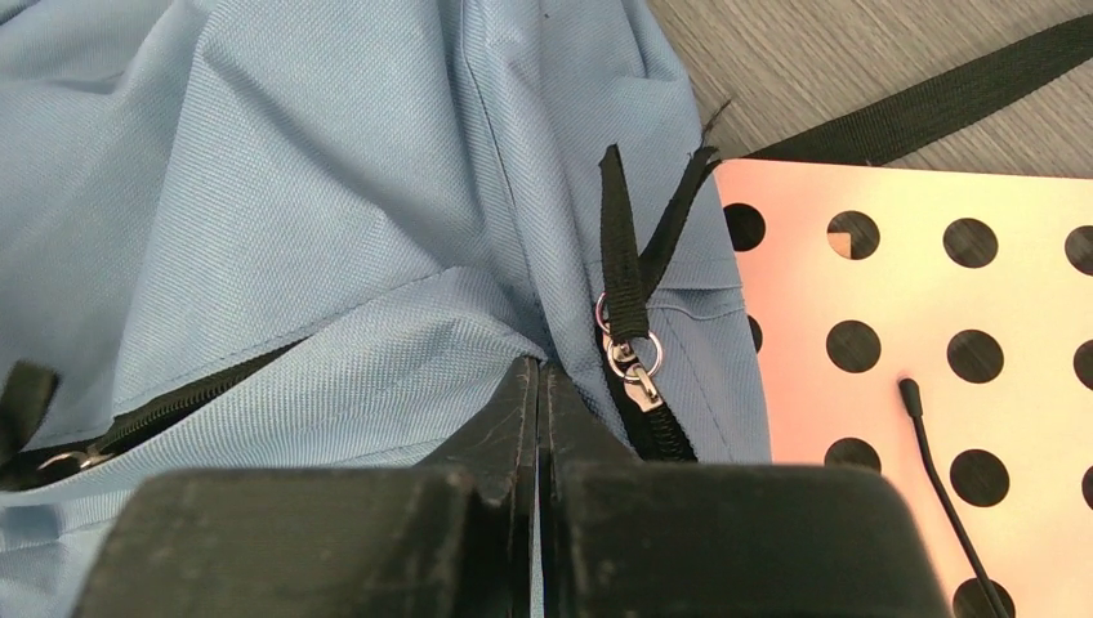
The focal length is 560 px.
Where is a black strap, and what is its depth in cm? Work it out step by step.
Pixel: (878, 134)
Opposite edges: (918, 84), (940, 136)
Size in pixels = √((940 - 918)² + (136 - 84)²) = 56 px
Physical size ≈ 2.4 cm
Distance from the camera = focal length · physical size / size in pixels = 560 · 2.4 / 56 = 24.0 cm
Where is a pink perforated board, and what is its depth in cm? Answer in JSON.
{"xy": [935, 296], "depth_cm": 20.6}
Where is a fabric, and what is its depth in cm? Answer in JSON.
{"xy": [298, 170], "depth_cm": 14.4}
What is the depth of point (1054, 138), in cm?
22.5
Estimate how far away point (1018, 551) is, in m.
0.190
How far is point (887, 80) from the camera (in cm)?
23.4
